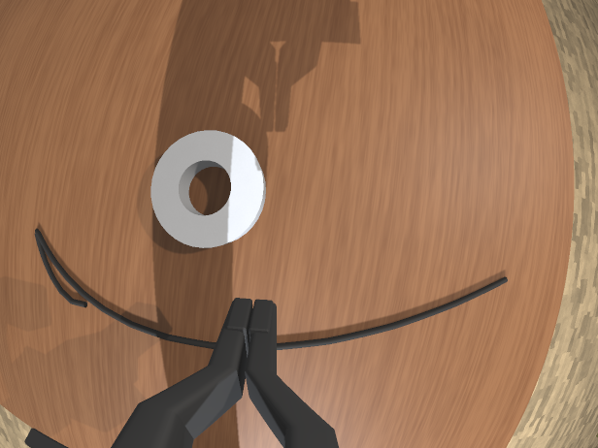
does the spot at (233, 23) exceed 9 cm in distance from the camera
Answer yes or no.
Yes
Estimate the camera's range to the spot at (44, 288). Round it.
17 cm
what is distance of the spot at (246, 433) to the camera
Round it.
18 cm
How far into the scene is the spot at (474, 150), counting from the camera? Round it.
19 cm
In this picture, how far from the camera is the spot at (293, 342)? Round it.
18 cm
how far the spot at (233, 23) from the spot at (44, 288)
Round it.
26 cm
